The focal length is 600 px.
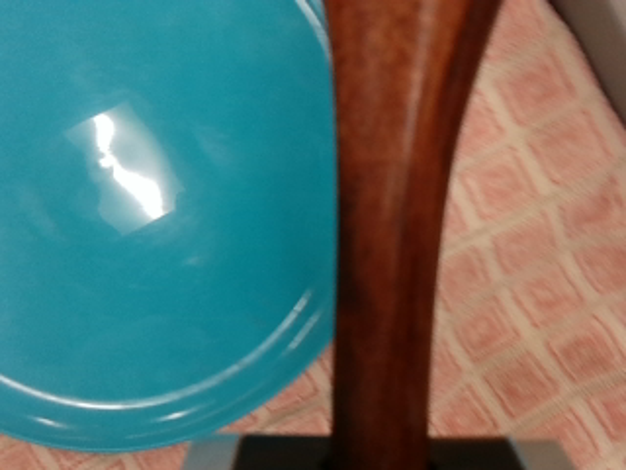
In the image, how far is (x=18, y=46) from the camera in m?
0.180

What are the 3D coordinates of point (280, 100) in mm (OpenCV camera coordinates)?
(-13, -39, 177)

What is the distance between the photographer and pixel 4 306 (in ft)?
0.613

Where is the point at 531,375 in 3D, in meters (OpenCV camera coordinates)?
(0.065, 0.044, 0.188)

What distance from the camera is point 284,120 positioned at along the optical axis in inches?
7.00

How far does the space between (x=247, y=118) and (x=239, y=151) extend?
0.010 metres

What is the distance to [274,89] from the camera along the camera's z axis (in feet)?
0.582

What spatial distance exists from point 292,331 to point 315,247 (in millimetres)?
27

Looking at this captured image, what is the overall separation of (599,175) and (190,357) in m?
0.134

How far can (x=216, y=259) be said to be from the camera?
0.183m

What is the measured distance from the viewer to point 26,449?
7.63 inches

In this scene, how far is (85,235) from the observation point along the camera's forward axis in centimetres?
18.4

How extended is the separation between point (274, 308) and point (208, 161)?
0.049 metres

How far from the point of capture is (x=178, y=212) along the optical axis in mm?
183

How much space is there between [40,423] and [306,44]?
14.3cm

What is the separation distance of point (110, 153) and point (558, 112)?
0.133 m

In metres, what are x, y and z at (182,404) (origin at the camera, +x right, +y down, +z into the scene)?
(-0.044, 0.053, 0.188)

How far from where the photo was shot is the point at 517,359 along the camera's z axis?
18.9 centimetres
